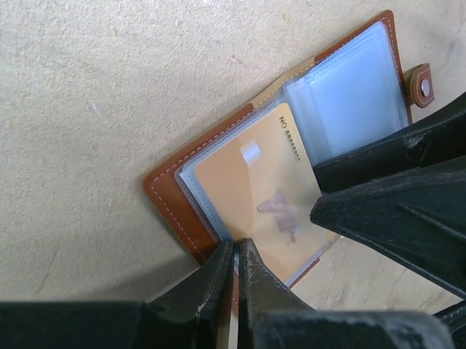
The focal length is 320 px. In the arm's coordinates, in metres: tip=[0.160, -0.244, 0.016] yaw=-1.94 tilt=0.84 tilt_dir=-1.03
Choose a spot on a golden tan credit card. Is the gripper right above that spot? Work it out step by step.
Golden tan credit card: pixel (254, 193)
Spot straight below the gripper: (227, 240)
Gap right in the image ≈ 0.009 m
Gap up in the image ≈ 0.024 m
Image right, in the arm's axes = (cos(yaw), sin(yaw)) = (cos(-1.94), sin(-1.94)) = (-0.361, -0.933)
Image up, in the arm's axes = (-sin(yaw), cos(yaw)) = (0.933, -0.361)
Move = gap right × image right + gap up × image up = 0.009 × (-0.361, -0.933) + 0.024 × (0.933, -0.361) = (0.019, -0.017) m
New position = tip + move = (0.160, -0.244) + (0.019, -0.017) = (0.179, -0.261) m
Length of the move = √(0.019² + (-0.017)²) = 0.025 m
Lined up (within 0.02 m)? 0.025 ≥ 0.02, so no
